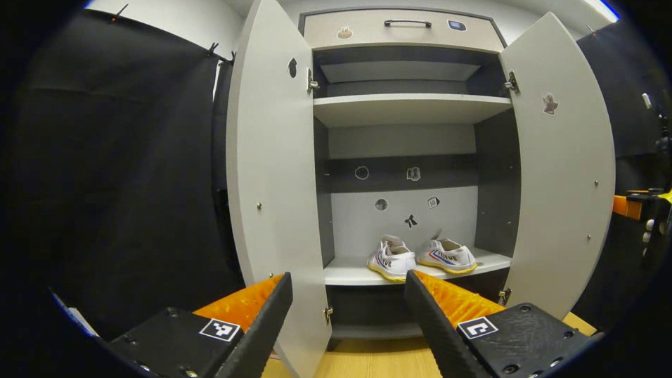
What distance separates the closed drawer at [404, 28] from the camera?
36.7 cm.

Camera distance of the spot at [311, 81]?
41.5 cm.

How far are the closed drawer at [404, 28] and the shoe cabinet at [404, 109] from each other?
22.9 cm.

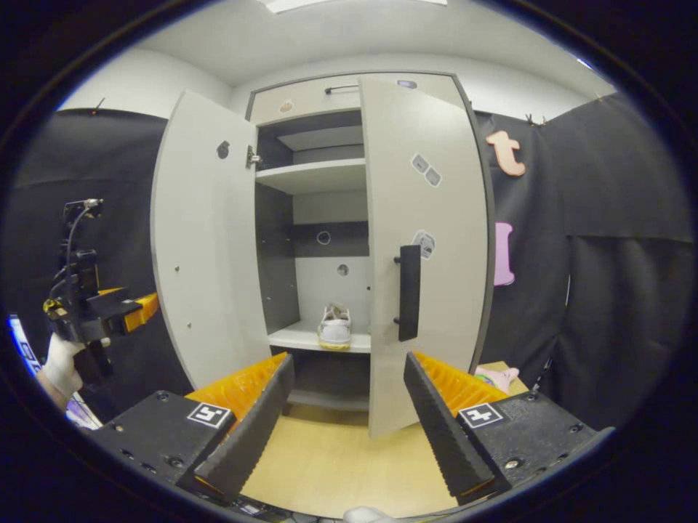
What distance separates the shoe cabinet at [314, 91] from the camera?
42.4 cm.

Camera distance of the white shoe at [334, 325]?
49.4 cm.

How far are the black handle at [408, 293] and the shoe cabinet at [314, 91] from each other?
56.7 cm.

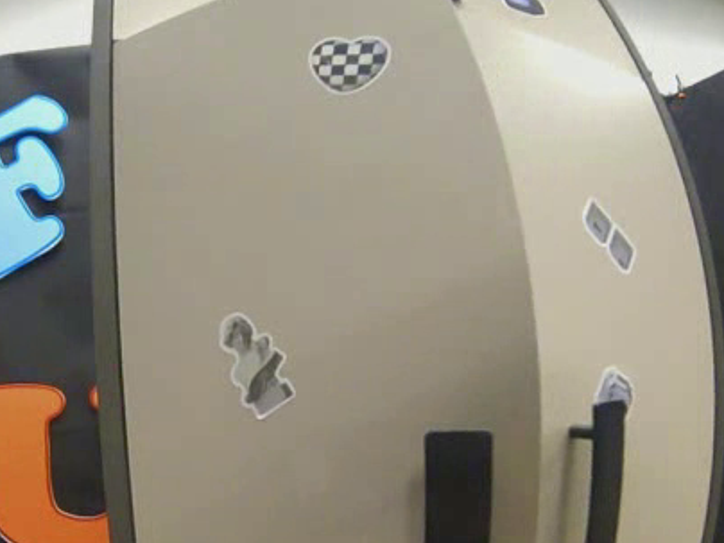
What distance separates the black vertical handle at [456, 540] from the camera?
26.4 cm.

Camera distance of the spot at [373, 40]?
34.4 cm.

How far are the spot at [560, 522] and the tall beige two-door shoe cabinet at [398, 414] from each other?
13.2 cm.

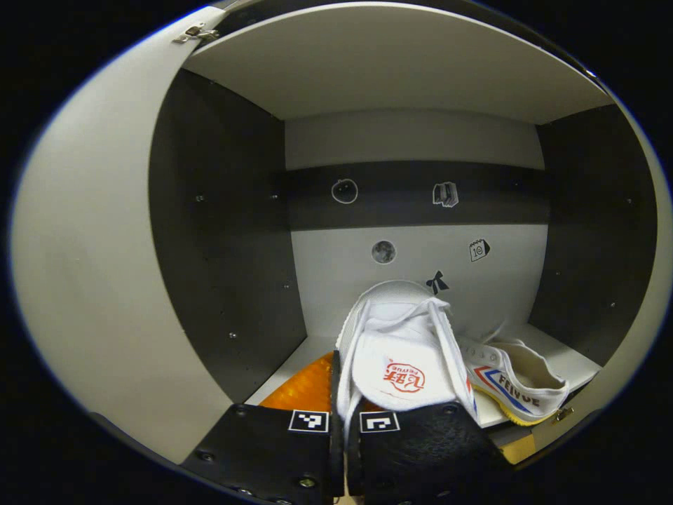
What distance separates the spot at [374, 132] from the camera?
22.4 cm.

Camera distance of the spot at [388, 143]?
22.6 cm.

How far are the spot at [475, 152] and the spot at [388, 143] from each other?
11.0 cm.

